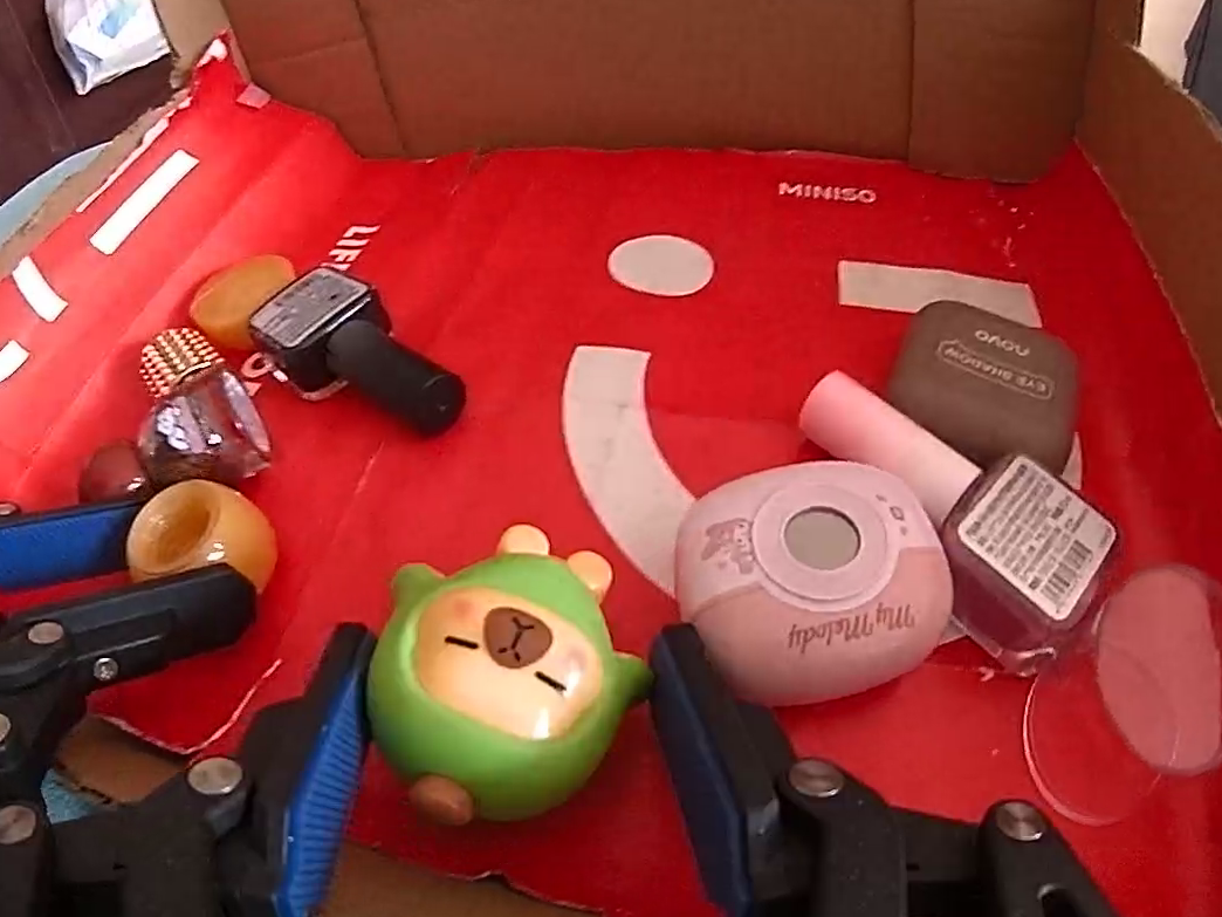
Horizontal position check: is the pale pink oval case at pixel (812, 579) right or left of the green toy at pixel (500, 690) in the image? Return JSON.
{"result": "right"}
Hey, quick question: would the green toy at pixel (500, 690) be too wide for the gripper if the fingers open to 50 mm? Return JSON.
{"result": false}
